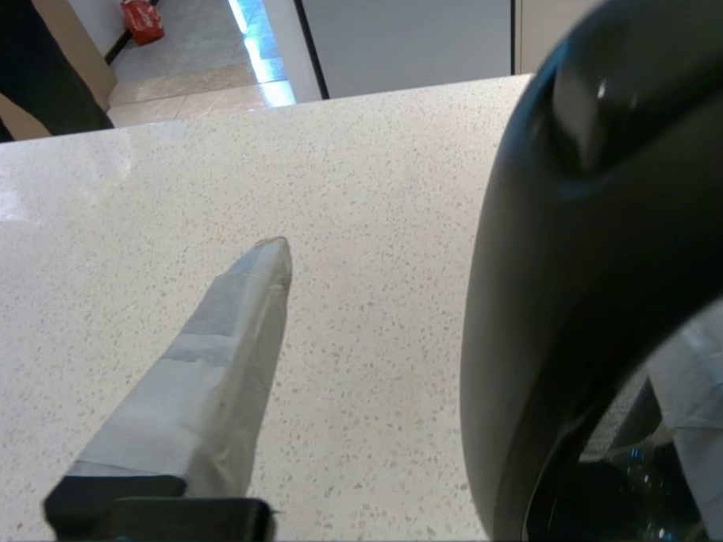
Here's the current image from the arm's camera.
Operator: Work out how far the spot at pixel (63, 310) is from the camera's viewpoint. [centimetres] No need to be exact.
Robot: It's roughly 41cm from the lens.
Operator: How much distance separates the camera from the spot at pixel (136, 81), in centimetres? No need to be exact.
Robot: I'd estimate 311cm.
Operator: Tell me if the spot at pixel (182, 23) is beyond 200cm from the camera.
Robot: Yes.
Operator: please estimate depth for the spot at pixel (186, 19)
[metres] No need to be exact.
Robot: Looks like 3.57m.
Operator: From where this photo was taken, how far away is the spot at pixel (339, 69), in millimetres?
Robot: Approximately 1873mm.
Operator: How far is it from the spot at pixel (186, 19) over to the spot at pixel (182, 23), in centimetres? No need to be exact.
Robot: It's about 5cm.
